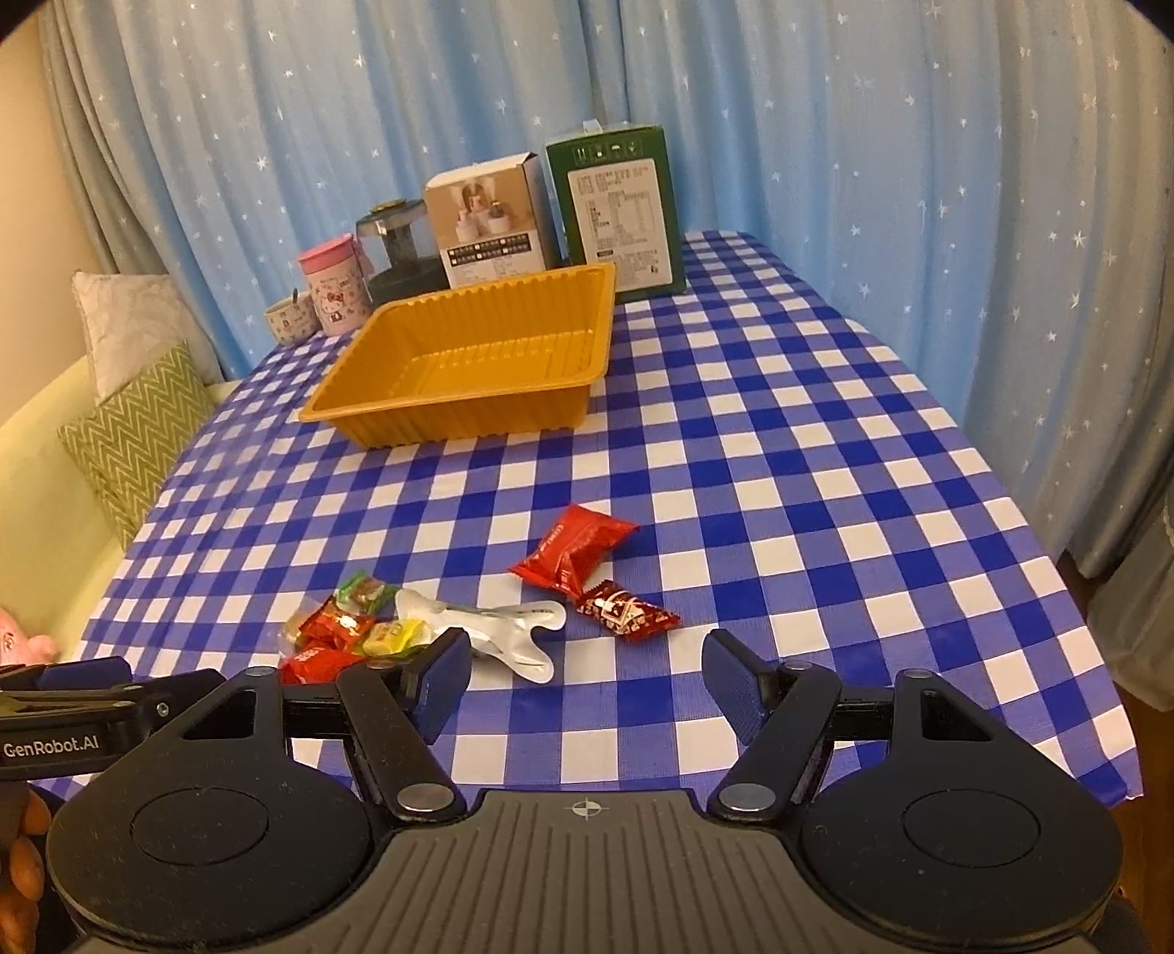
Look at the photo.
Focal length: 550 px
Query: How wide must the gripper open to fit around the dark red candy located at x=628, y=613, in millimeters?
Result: It's about 23 mm across.
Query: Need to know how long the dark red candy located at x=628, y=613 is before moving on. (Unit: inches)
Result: Probably 1.9 in.
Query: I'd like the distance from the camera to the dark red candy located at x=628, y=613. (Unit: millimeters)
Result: Its depth is about 280 mm.
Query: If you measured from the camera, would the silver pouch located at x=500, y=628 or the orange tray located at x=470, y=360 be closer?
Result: The silver pouch, it seems.
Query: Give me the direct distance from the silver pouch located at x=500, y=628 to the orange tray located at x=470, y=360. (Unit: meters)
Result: It comes to 0.354 m.
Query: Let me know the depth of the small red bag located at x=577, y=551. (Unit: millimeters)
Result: About 305 mm from the camera.
